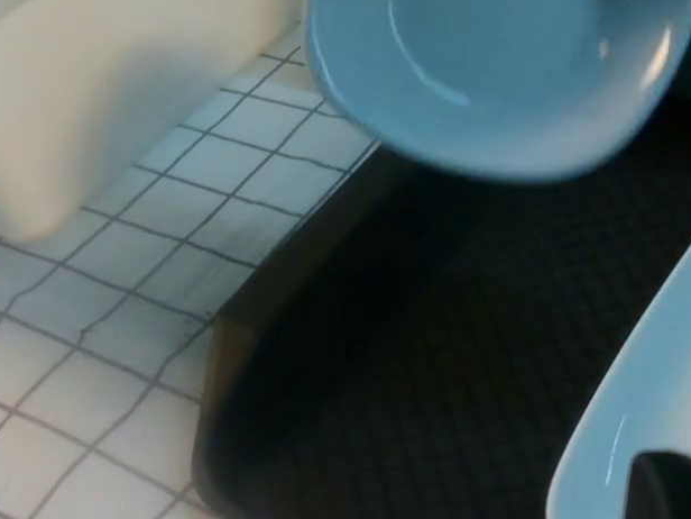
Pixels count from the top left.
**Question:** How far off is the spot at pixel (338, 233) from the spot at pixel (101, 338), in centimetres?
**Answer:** around 12.1 centimetres

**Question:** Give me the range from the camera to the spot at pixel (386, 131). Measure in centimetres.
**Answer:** around 36.4 centimetres

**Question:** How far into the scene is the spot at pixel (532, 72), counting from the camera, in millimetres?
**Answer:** around 367 millimetres

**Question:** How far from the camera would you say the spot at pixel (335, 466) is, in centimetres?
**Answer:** around 40.0 centimetres

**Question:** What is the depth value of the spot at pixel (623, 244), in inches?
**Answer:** around 18.3 inches

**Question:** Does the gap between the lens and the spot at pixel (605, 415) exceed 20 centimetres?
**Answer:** yes

